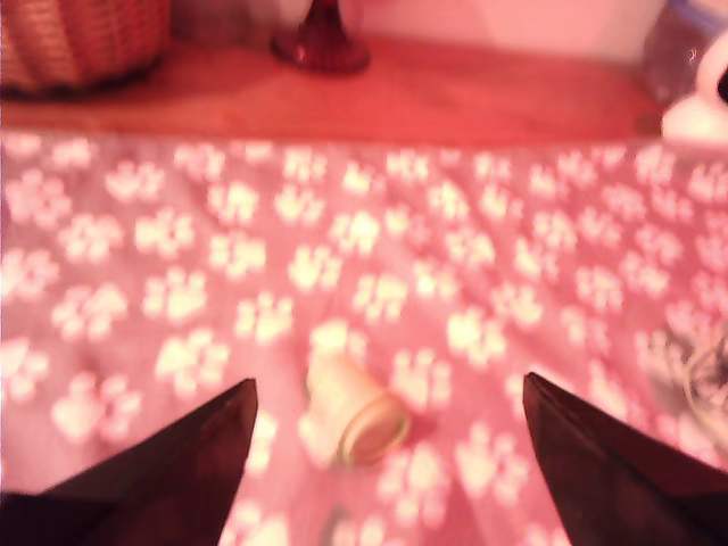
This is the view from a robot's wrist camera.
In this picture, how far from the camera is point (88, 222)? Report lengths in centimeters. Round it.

29 cm.

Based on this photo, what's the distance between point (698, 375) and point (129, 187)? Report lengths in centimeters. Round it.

34 cm.

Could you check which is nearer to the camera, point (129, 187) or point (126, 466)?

Point (126, 466).

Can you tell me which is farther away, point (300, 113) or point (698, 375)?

Point (300, 113).

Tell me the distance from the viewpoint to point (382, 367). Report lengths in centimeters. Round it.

26 cm.

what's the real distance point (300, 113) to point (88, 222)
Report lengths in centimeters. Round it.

18 cm.

